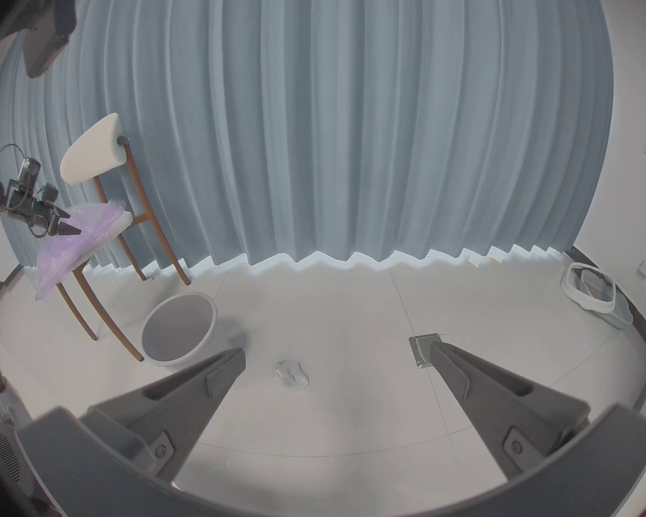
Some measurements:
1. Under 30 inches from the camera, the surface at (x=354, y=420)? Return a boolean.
true
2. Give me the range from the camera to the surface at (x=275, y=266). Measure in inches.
39.0
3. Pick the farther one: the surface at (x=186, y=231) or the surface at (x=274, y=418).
surface at (x=186, y=231)
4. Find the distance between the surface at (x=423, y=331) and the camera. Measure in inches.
24.9
